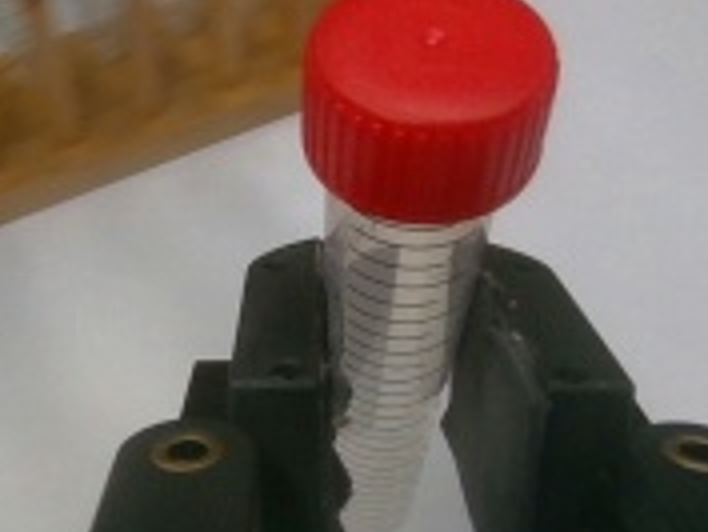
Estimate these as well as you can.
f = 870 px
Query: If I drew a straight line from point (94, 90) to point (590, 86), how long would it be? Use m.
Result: 0.191
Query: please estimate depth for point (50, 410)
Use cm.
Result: 24.3
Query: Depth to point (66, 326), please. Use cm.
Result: 26.1
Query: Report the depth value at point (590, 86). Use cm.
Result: 34.9
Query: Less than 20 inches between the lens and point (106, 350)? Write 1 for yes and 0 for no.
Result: 1
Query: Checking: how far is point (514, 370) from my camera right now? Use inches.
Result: 3.2
